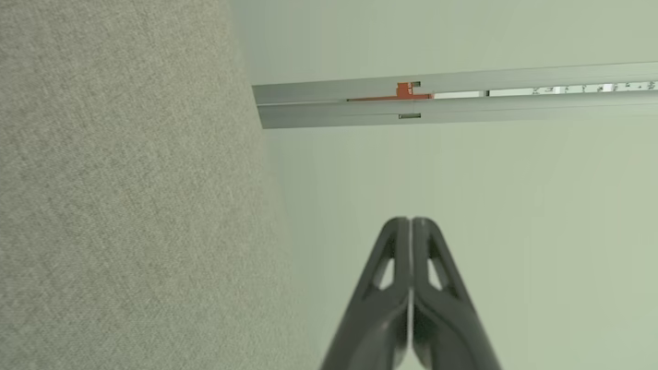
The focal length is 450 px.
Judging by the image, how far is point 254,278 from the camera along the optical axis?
36.8cm

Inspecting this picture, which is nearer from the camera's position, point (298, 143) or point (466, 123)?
point (466, 123)

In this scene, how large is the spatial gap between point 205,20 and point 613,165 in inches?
25.62

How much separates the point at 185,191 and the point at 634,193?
72.1 cm

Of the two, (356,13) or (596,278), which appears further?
(596,278)

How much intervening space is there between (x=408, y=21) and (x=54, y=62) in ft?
1.753

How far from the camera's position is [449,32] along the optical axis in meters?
0.641

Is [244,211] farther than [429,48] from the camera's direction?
No

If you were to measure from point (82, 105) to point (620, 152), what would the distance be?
0.727 meters

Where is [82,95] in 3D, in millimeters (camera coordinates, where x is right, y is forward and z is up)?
(-105, 210, 38)

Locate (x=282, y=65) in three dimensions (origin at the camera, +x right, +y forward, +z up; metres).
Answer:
(-0.068, 0.713, 0.181)

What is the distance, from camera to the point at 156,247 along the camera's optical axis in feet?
0.823

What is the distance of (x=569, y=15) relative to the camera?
0.593 m

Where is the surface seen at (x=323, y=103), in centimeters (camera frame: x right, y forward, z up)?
(-0.7, 73.3, 12.9)

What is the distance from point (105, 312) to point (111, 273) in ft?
0.057

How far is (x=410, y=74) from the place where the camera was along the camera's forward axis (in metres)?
0.679

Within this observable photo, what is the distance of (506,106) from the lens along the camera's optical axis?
0.670m

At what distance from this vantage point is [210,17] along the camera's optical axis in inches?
13.01

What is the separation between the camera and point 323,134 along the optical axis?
29.69 inches

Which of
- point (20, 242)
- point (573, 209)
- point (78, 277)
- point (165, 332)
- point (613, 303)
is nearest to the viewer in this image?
point (20, 242)

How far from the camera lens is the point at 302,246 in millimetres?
867

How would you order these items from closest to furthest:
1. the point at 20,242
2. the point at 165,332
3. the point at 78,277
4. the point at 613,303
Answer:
1. the point at 20,242
2. the point at 78,277
3. the point at 165,332
4. the point at 613,303

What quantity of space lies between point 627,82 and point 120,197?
0.677 metres
